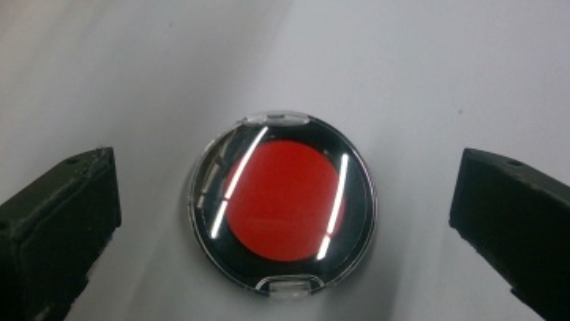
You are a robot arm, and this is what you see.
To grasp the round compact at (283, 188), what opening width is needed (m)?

0.062 metres

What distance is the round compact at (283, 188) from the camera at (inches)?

4.6 inches

